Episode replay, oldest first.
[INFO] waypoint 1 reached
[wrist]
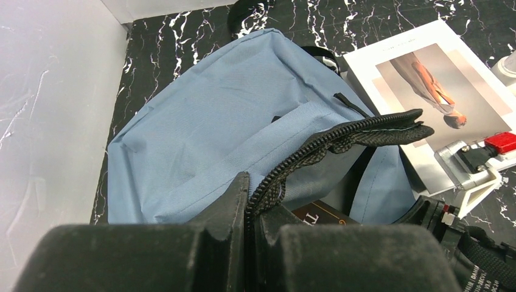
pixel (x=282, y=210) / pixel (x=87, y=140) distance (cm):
47.2
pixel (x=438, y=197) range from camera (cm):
33.4
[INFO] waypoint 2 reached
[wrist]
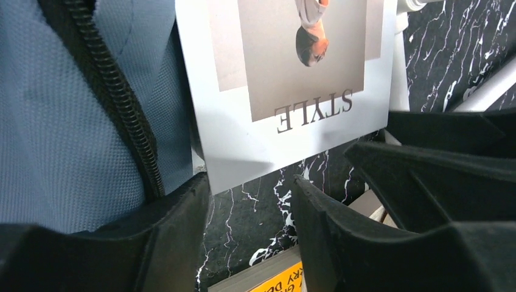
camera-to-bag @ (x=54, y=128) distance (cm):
8.3
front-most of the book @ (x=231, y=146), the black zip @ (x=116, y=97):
black zip
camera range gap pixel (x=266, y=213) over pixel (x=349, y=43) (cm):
7.2
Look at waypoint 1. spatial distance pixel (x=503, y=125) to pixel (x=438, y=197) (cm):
11.3
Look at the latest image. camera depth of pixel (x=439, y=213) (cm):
13.4
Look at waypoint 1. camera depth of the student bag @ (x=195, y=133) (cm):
37.8
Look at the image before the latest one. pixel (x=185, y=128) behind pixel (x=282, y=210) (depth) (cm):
29.4
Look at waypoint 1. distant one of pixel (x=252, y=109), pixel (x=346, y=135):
pixel (x=252, y=109)
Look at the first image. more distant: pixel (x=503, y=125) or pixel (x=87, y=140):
pixel (x=87, y=140)
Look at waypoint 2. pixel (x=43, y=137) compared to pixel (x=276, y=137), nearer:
pixel (x=43, y=137)
